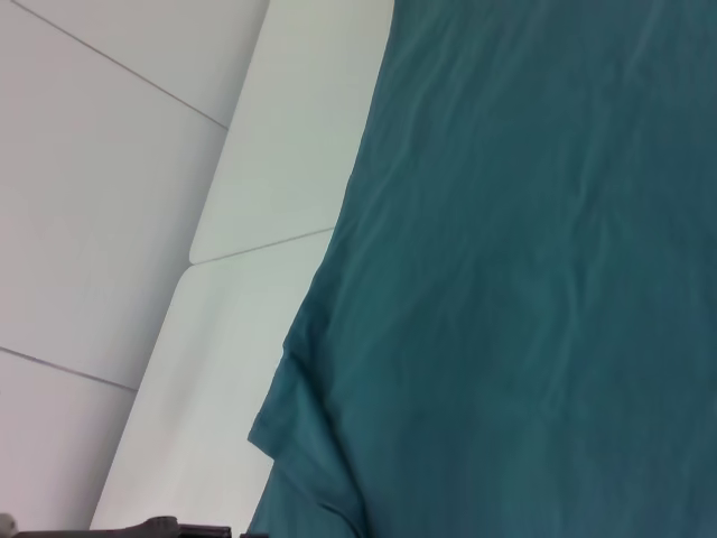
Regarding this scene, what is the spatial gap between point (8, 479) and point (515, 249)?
623 millimetres

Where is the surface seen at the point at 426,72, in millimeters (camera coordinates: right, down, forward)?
(54, -178, 608)

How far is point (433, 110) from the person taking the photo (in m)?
0.57

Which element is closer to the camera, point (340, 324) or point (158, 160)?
point (340, 324)

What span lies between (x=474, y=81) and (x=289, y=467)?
0.34 meters

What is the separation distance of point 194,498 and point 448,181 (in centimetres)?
36.7

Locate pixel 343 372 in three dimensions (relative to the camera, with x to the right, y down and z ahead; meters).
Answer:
(-0.017, 0.078, 0.522)

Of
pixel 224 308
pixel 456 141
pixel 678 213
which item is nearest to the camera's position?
pixel 678 213

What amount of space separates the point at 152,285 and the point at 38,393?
182mm

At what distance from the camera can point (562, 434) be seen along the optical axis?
0.36 m

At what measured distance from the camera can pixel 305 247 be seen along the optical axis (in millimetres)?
652

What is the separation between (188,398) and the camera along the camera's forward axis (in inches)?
27.96

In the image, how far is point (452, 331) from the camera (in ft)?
1.49

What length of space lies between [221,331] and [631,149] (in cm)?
45.8

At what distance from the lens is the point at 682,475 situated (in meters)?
0.31

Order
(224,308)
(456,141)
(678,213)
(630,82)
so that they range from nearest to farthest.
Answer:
1. (678,213)
2. (630,82)
3. (456,141)
4. (224,308)

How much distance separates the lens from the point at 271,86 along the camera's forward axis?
88.7 centimetres

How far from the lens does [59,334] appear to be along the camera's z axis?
0.79 m

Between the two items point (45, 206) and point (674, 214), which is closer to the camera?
point (674, 214)

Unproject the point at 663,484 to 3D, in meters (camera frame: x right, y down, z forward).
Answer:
(0.137, 0.098, 0.315)

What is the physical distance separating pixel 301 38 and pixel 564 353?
629 millimetres

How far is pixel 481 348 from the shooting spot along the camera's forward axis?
43.0cm

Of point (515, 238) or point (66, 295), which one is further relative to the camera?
point (66, 295)
